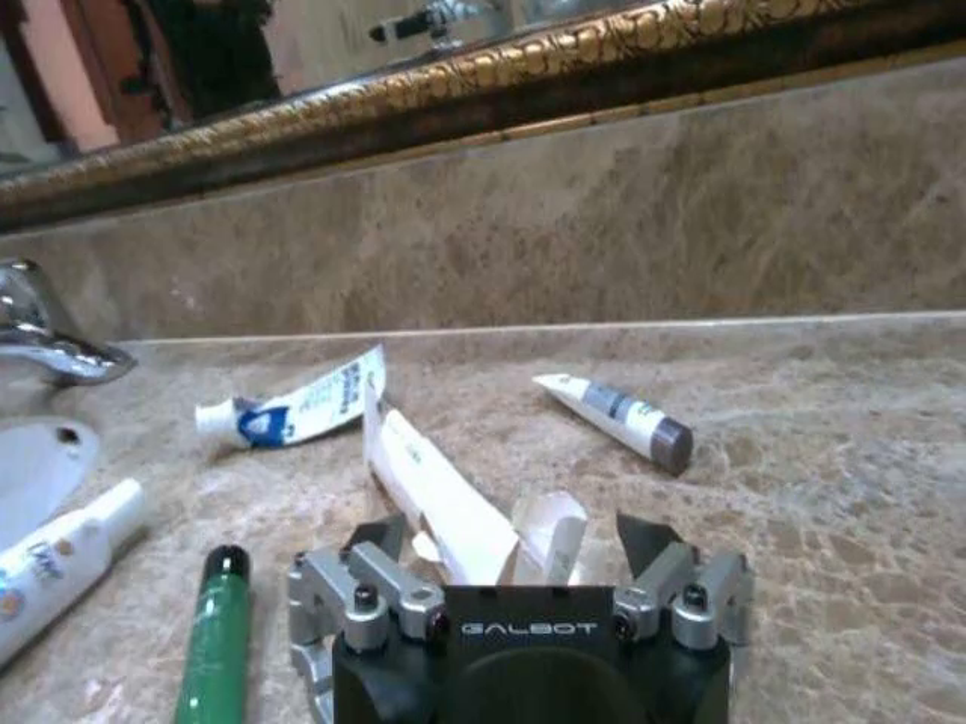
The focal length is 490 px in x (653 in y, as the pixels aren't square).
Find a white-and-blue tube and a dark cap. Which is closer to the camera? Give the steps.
White-and-blue tube: at (293, 408), depth ≈ 39.9 cm
Dark cap: at (672, 445), depth ≈ 27.1 cm
Compare the depths: 27.1 < 39.9
Closer: dark cap
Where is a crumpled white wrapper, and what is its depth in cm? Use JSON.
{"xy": [452, 506], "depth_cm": 24.5}
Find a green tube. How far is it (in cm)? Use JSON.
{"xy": [221, 634], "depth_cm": 23.2}
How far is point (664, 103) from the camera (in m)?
0.35
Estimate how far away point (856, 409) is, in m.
0.29
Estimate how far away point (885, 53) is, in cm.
30.0
